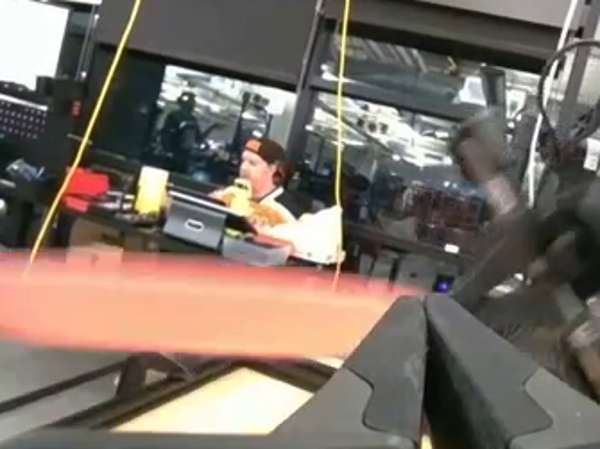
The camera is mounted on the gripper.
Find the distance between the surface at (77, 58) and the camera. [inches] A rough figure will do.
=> About 146 in
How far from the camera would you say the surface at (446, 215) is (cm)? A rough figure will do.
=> About 340 cm
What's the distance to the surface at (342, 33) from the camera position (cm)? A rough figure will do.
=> About 344 cm
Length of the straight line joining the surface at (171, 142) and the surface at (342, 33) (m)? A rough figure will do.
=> About 1.26 m
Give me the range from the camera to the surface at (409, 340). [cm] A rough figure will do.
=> About 8 cm
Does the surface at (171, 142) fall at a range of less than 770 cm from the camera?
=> Yep
